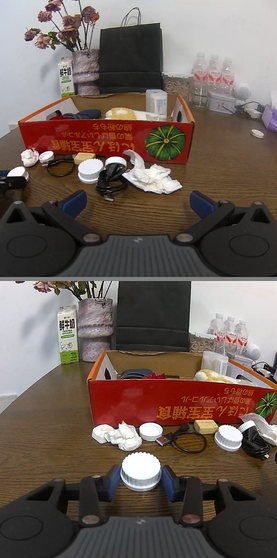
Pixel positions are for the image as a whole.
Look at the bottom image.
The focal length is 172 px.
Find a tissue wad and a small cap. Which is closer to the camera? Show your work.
Tissue wad: at (125, 435), depth: about 20.1 cm
Small cap: at (150, 432), depth: about 22.3 cm
Compare the depths: 20.1 < 22.3
Answer: tissue wad
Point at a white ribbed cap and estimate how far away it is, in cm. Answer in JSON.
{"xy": [140, 474], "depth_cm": 15.3}
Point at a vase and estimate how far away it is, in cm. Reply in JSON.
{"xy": [95, 330], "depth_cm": 51.5}
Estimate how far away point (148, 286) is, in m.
0.449
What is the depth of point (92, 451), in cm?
20.6
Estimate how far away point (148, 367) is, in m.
0.422
